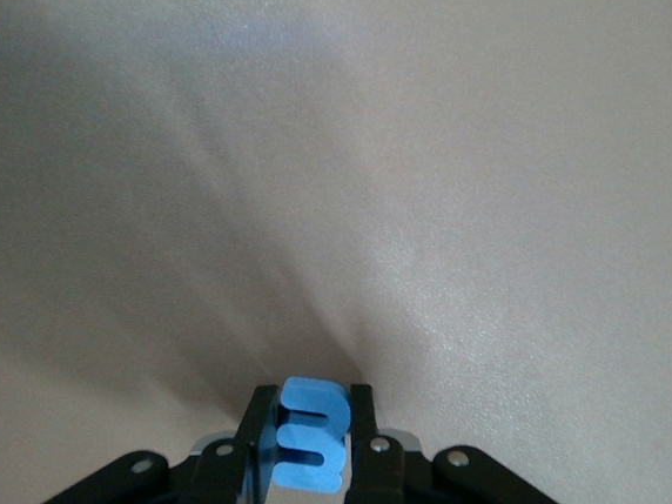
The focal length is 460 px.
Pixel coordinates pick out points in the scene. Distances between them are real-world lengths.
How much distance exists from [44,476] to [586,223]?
209mm

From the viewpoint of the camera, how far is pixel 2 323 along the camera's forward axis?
0.153 m

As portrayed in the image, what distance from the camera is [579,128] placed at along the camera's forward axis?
15.2 centimetres

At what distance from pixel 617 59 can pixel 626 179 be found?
41 mm

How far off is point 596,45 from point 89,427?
0.711 ft

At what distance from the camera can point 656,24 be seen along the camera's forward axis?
0.489 ft

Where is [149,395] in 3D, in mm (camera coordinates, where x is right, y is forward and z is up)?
(-64, 158, -49)

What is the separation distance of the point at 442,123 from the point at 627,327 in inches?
3.95

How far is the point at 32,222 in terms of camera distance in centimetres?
14.9

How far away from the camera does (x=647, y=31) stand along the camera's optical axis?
149 mm

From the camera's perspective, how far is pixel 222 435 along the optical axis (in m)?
0.156

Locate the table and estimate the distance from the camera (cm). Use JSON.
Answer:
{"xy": [436, 194], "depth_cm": 15.3}

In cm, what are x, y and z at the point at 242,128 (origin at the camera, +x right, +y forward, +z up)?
(-3.0, 14.8, 4.0)

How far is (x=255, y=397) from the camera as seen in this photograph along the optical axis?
0.151 metres

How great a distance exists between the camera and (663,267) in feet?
0.526
